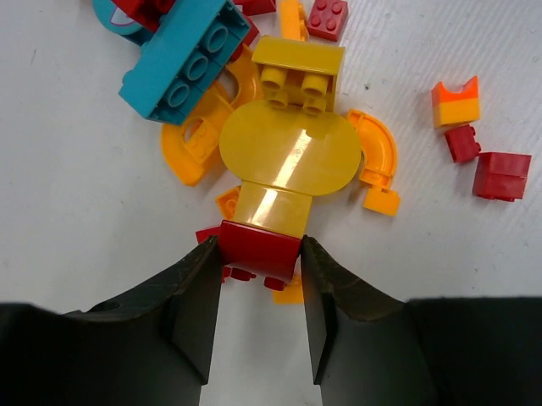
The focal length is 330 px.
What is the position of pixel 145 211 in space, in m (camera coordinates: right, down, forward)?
(-0.081, 0.002, 0.209)

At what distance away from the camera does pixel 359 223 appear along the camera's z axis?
0.176 metres

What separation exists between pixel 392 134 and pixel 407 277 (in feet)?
0.245

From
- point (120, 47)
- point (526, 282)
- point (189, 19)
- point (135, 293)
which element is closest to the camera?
point (135, 293)

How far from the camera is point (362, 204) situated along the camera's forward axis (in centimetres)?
17.5

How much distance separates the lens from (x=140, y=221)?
0.211 meters

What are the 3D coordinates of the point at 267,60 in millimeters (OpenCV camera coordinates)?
(-2, -53, 119)

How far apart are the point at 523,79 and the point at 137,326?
0.606 ft

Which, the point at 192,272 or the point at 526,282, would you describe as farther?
the point at 526,282

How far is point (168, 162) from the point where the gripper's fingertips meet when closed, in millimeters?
73

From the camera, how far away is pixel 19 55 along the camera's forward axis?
0.220 meters

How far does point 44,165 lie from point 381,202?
22.1cm

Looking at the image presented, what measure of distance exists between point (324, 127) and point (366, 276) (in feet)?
0.283

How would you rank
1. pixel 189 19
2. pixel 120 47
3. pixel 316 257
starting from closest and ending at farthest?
pixel 316 257 → pixel 189 19 → pixel 120 47

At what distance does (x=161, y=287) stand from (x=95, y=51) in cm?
18.6

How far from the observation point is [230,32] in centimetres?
15.5

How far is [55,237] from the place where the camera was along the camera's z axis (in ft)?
0.755

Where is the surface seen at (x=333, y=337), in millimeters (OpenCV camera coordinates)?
(14, 30, 75)

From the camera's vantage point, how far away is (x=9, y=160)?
9.17 inches

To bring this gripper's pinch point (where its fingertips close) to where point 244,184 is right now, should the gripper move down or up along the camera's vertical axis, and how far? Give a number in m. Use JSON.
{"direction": "up", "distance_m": 0.026}

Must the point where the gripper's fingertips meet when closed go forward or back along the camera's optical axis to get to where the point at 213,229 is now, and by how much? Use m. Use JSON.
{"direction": "forward", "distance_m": 0.036}

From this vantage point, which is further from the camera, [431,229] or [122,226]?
[122,226]

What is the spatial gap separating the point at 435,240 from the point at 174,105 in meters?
0.147

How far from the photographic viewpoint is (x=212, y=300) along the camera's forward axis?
0.128 metres

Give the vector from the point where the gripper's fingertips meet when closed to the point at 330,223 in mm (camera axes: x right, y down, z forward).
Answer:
(37, -7, 31)

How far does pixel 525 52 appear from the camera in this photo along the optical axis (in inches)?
5.86

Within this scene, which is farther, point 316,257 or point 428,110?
point 428,110
